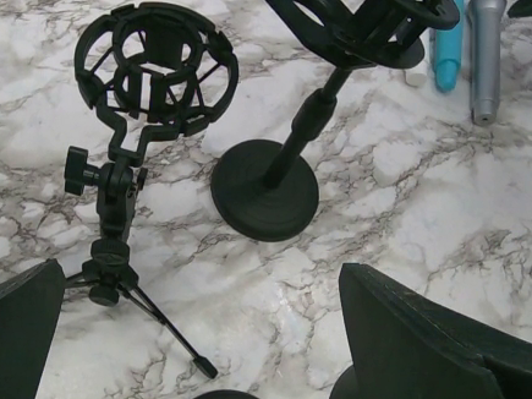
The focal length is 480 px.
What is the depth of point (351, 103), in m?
0.565
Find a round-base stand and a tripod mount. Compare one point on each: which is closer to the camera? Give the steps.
Round-base stand: at (272, 216), depth ~ 46.1 cm
Tripod mount: at (165, 52), depth ~ 29.7 cm
Compare the depths: 29.7 < 46.1
Closer: tripod mount
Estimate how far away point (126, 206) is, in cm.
25.2
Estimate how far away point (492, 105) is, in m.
0.584
